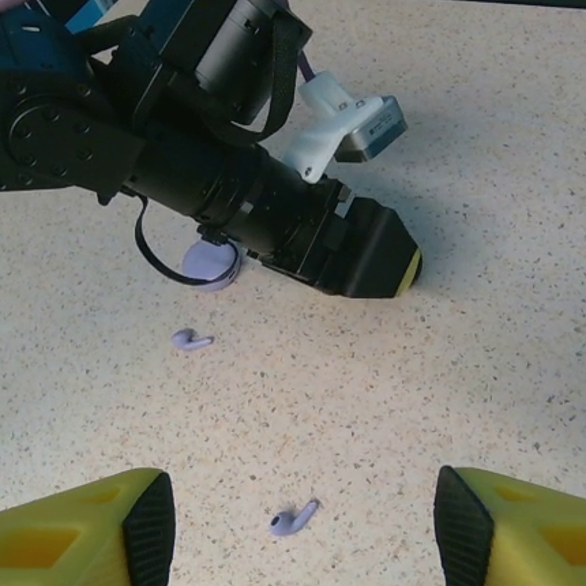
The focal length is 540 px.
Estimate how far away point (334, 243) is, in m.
0.317
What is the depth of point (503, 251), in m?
0.394
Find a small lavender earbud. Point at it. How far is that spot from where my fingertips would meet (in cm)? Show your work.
Where the fingertips would meet: at (304, 493), depth ~ 9.3 cm
Small lavender earbud: at (286, 522), depth ~ 33.4 cm
Ahead = object depth - fingertip depth = 33.4 - 9.3 = 24.1 cm
Right of the fingertips ~ -0.7 cm
Down from the fingertips ~ 10.8 cm
Total distance = sqrt(ahead**2 + right**2 + down**2) = sqrt(24.1**2 + (-0.7)**2 + 10.8**2) = 26.4 cm
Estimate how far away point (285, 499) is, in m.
0.346
